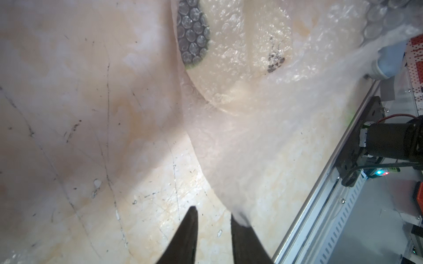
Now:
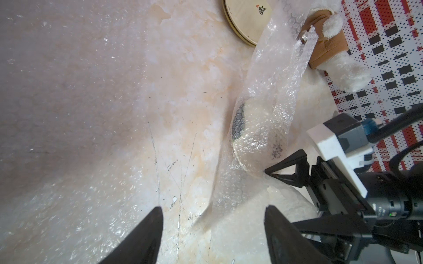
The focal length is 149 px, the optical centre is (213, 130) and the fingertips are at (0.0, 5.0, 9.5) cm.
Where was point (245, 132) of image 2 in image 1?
[207, 37]
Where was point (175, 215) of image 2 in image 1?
[108, 204]
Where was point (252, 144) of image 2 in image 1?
[223, 55]
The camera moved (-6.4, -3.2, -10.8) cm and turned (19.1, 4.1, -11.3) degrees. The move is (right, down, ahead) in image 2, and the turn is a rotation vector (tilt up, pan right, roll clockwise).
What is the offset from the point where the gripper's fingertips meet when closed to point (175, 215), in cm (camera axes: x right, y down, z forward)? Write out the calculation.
Match in image 1: (108, 204)
Lens distortion: small
With the camera's turn undone = (108, 204) rotated by (-19.1, -4.1, 11.3) degrees = (38, 256)
Shift in x = 38 − 175 = -137 px
Pixels from centre = 38 − 213 = -175 px
Depth = (focal length × move right − pixels from centre × move ahead) / shift = (149 × (-6.4) − (-175) × (-10.8)) / (-137) = (-953.6 − 1890) / (-137) = -2843.6 / (-137) = 20.8 cm
Right of the camera ≈ -5.3 cm
Down from the camera ≈ 11.3 cm
Offset = (right, down, depth) − fingertips = (-5.3, 11.3, 20.8) − (0.0, 5.0, 9.5) = (-5.3, 6.3, 11.3) cm
Between the fingers? no
